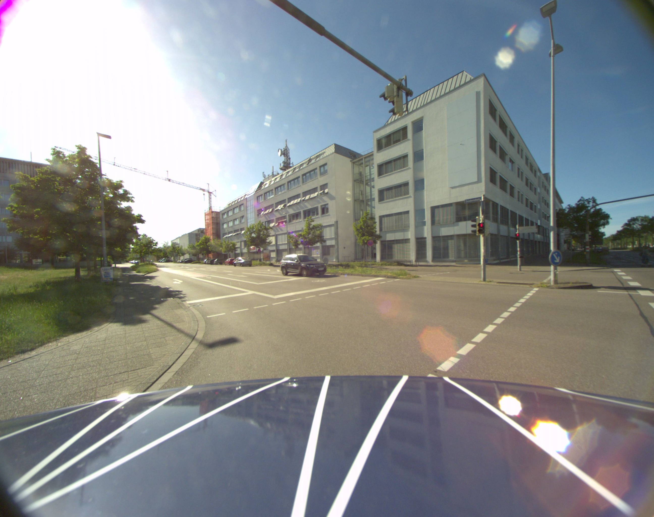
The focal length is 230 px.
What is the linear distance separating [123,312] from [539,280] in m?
18.6

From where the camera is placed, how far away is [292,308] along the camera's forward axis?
7753 mm

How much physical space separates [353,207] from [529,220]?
3114cm

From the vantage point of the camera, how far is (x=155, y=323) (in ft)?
21.5

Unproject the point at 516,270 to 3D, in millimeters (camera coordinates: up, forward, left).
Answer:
(-767, 18028, -14766)

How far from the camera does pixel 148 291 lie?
12.4 m

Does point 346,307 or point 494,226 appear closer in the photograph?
point 346,307

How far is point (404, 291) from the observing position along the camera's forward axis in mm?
9839

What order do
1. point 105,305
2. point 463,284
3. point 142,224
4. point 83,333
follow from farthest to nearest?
point 142,224, point 463,284, point 105,305, point 83,333

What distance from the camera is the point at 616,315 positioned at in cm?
558

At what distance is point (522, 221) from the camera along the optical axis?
119 feet

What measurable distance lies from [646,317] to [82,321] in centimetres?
1434

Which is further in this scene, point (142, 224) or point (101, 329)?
point (142, 224)

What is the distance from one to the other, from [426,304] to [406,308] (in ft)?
2.99

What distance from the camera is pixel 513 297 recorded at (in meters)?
8.01

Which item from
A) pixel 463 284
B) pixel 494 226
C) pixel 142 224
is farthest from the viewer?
pixel 494 226

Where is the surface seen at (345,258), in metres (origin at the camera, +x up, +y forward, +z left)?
(0.38, 39.86, -3.02)

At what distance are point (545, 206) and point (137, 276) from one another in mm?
81487

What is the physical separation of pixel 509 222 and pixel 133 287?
130 feet

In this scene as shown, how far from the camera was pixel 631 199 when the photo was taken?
60.1 feet

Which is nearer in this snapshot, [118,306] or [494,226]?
[118,306]

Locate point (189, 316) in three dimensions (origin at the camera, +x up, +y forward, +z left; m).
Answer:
(-1.76, 7.25, 4.39)

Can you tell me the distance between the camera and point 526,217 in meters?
38.9
